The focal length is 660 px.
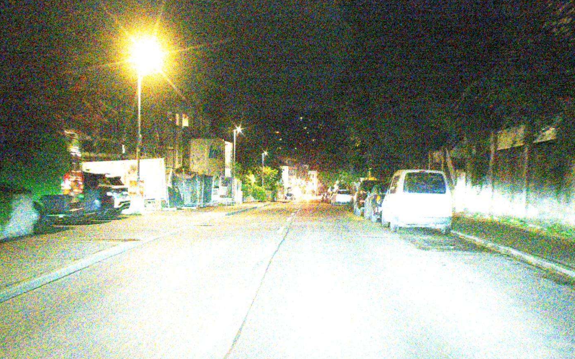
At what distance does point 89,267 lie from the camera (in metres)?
11.4

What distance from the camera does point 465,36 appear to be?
22646mm

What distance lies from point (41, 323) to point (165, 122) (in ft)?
155

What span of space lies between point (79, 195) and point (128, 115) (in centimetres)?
2592

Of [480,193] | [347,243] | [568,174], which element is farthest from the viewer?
[480,193]

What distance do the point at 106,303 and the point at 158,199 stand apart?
23.1 metres

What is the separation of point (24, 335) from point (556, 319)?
546 centimetres

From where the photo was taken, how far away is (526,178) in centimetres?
1975

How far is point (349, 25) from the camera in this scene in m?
25.2

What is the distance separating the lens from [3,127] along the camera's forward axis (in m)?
13.9

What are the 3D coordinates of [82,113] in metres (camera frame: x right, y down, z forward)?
(-4.88, -1.50, 16.22)

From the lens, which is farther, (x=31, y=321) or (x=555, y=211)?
(x=555, y=211)

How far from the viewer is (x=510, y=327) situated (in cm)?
658

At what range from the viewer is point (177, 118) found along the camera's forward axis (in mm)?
62315

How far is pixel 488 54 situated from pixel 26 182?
15110mm

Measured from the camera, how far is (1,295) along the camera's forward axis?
28.3 ft

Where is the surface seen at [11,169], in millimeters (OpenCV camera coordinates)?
(-7122, -251, 17670)

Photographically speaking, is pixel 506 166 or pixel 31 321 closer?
pixel 31 321

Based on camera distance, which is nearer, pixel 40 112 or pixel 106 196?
pixel 40 112

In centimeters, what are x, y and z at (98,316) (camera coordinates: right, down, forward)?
(-208, 144, 750)

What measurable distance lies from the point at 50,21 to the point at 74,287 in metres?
7.67

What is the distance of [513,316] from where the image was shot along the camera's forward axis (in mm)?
7073

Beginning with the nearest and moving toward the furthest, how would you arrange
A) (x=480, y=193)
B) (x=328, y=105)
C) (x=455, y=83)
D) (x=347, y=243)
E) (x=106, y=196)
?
(x=347, y=243), (x=106, y=196), (x=480, y=193), (x=455, y=83), (x=328, y=105)
